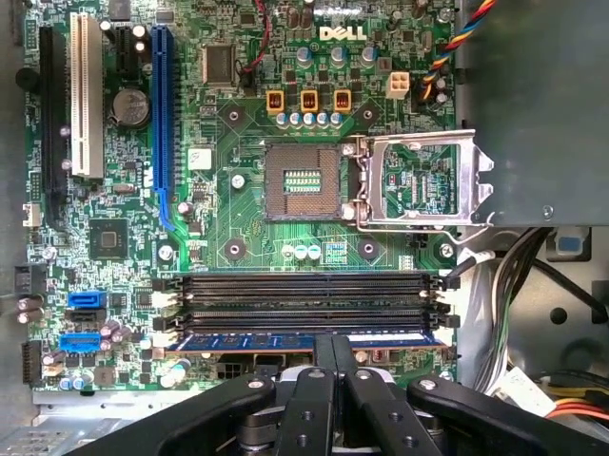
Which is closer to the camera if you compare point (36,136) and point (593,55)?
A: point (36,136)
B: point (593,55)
B
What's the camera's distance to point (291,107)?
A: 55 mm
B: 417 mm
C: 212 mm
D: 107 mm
C
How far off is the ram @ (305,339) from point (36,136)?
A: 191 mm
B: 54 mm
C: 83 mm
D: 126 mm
A
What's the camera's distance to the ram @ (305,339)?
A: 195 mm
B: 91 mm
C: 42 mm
A
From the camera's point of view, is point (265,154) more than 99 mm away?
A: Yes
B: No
A
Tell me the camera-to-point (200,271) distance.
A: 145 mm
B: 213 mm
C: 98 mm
B
